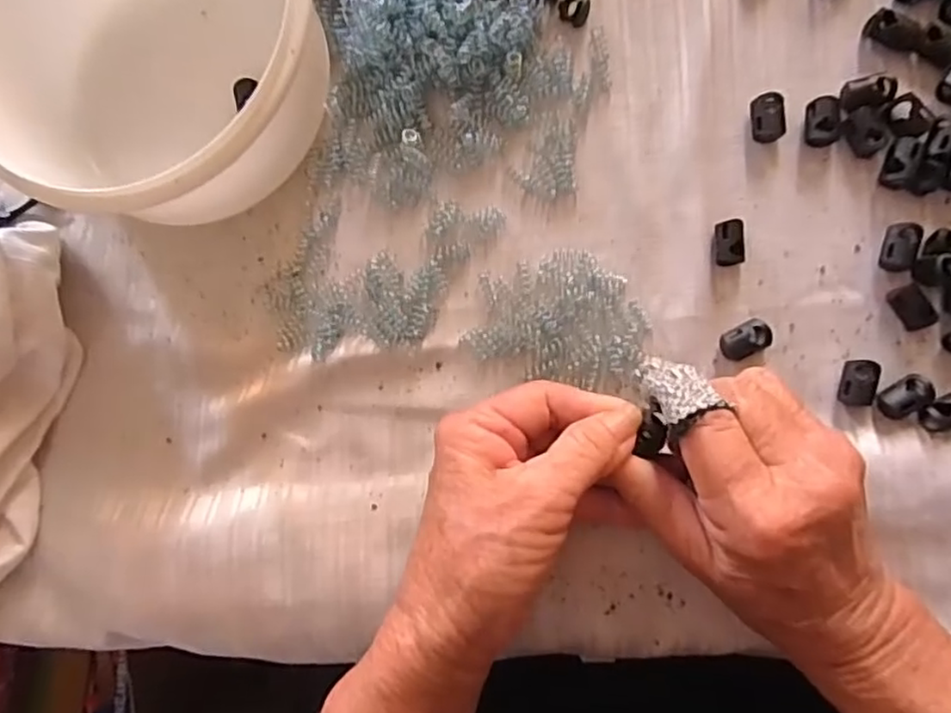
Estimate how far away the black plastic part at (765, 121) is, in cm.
29.0
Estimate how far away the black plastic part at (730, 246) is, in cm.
28.8
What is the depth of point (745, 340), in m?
0.280
